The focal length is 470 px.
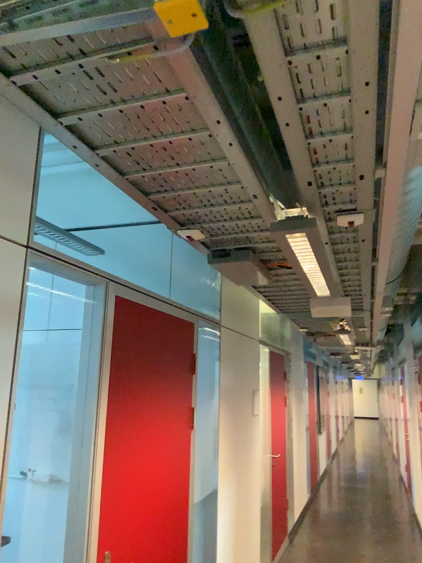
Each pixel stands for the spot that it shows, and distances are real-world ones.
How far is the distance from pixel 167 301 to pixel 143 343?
0.36m

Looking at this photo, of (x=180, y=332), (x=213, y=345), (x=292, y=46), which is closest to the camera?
(x=292, y=46)

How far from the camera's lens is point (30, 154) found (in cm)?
138

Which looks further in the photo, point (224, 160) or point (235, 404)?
point (235, 404)

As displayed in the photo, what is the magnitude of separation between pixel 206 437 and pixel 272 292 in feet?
3.30

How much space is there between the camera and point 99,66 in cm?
87

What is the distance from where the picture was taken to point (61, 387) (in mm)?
3604

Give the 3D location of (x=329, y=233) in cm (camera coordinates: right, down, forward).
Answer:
(45, -16, 176)

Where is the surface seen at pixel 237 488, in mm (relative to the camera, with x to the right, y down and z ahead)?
(203, 1588, 3492)

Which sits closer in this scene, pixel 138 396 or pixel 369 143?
pixel 369 143

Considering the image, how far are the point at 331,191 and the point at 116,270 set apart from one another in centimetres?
245

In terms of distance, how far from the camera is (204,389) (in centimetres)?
292

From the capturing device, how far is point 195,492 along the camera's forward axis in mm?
2660

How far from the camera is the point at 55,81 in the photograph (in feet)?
3.00

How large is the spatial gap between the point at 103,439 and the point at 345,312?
191 cm

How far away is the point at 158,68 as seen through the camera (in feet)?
2.87

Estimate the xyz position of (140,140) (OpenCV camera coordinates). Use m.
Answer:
(-0.17, -0.33, 1.14)

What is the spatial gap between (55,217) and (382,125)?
3.26 m

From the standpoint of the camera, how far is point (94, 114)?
102 cm

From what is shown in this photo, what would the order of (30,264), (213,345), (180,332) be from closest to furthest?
(30,264) → (180,332) → (213,345)

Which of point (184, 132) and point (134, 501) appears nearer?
point (184, 132)

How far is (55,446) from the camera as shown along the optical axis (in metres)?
3.51

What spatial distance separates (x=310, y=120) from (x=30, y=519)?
137 inches
